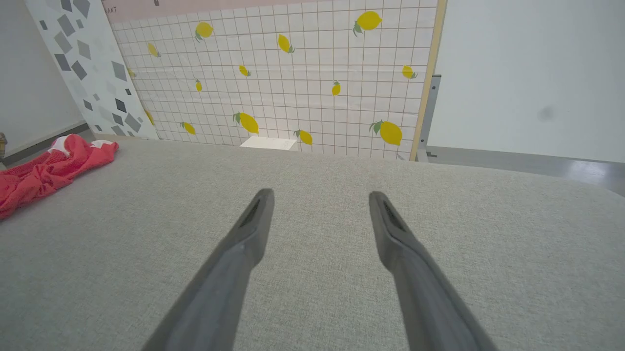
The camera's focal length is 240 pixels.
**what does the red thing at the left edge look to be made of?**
fabric

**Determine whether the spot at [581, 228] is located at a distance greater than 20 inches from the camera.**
no

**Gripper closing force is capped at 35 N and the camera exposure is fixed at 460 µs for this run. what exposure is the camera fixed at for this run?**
The camera exposure is fixed at 460 µs.

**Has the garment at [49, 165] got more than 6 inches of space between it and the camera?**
yes

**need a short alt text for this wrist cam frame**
Open gripper over an empty patch of grey surface

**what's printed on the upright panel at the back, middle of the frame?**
It has yellow lemons with green leaves over a thin grid on white.

